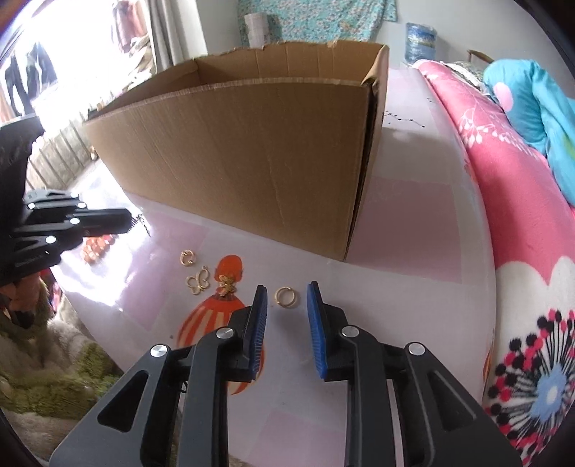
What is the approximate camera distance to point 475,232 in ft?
0.458

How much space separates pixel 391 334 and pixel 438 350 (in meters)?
0.036

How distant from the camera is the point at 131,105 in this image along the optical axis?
9.9 cm

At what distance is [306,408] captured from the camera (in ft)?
0.321

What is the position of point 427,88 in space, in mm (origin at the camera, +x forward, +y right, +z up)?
(340, 325, 340)

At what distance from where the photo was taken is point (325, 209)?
0.113m

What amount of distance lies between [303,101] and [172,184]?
0.138 metres

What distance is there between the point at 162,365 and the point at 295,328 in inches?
3.45

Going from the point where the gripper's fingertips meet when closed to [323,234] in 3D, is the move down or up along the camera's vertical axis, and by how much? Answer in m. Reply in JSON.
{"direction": "up", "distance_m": 0.038}

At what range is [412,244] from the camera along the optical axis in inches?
5.76

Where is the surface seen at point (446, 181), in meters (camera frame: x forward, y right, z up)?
(0.176, 0.164, 0.056)

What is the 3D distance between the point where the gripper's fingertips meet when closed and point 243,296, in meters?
0.034

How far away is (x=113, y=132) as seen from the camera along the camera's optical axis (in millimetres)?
129

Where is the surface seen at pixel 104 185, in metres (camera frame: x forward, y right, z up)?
(0.269, -0.301, 0.087)

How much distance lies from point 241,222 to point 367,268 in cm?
9.8

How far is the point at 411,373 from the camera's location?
0.052 metres

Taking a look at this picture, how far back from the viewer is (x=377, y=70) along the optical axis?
60 mm

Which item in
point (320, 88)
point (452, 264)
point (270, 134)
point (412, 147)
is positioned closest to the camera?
point (320, 88)

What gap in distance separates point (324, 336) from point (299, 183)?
0.231 feet

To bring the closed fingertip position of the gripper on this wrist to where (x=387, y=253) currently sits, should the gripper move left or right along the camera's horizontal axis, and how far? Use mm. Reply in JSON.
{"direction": "right", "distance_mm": 72}

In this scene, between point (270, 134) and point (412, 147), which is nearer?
point (270, 134)

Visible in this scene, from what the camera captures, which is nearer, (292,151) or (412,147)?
(292,151)

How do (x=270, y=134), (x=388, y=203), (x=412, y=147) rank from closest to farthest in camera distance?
1. (x=270, y=134)
2. (x=388, y=203)
3. (x=412, y=147)

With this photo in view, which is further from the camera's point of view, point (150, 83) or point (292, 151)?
point (150, 83)

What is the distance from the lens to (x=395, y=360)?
0.207ft

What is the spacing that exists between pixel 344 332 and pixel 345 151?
6.9 cm

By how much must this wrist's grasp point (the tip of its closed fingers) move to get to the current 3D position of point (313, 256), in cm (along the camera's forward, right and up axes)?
(2.7, 1.9, 2.3)
